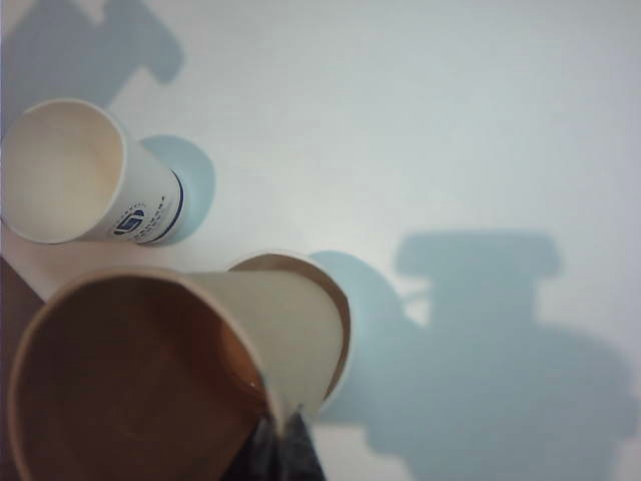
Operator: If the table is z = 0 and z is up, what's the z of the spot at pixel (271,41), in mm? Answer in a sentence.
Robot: The spot at pixel (271,41) is 0 mm above the table.
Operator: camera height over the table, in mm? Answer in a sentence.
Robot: The lens's height over the table is 278 mm.
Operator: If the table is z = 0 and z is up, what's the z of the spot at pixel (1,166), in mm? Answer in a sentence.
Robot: The spot at pixel (1,166) is 85 mm above the table.
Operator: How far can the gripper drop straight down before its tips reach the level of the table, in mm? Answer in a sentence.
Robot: To bring its tips level with the table, the hand must descend 182 mm.
